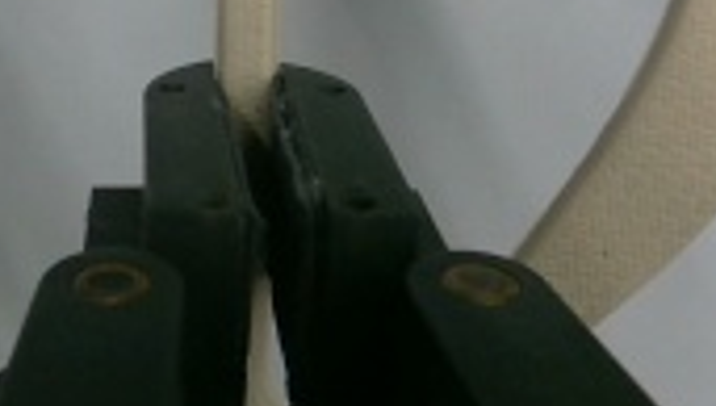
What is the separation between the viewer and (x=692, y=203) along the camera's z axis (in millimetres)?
86

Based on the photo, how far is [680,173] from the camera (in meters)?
0.085

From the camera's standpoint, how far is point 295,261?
0.078 m

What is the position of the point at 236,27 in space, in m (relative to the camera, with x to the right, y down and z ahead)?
(-0.012, -0.017, 0.089)

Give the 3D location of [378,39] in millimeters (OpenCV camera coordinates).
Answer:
(3, -29, 164)

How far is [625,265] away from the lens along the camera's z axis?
87 millimetres

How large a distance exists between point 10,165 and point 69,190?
0.035ft

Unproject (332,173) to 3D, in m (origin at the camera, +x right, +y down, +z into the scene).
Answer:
(-0.002, -0.002, 0.076)

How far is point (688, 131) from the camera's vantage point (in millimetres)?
83

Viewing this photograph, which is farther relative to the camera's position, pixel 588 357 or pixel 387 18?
pixel 387 18

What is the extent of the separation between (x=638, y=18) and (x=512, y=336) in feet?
0.426

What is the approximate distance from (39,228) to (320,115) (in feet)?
0.271

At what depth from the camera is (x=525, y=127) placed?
17.6 cm

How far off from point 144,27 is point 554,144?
0.259 feet

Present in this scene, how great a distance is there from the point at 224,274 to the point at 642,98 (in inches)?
1.51

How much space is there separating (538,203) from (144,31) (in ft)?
0.260

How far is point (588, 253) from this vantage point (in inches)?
3.41

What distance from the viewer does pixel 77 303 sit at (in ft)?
0.204

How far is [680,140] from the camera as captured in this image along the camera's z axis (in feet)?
0.274
